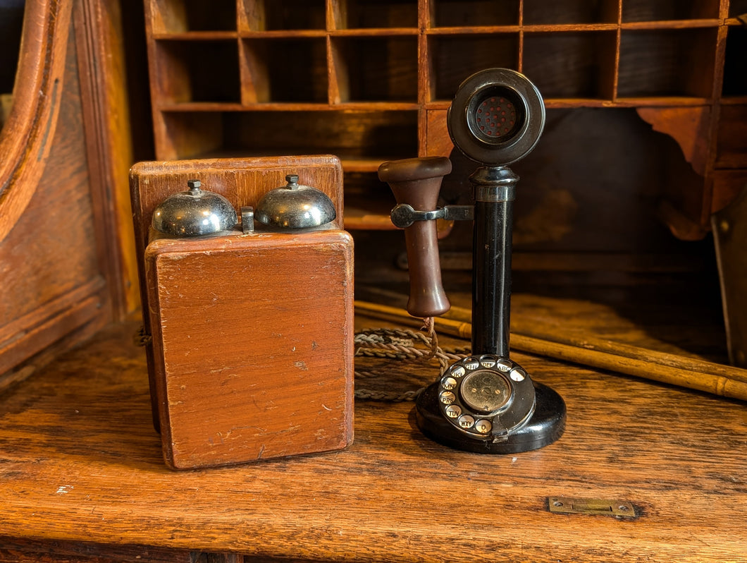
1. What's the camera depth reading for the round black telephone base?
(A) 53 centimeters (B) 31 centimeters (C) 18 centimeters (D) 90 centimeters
D
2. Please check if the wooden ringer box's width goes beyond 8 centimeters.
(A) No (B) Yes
B
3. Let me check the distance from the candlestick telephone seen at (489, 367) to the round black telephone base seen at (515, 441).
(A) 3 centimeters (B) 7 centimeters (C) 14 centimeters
B
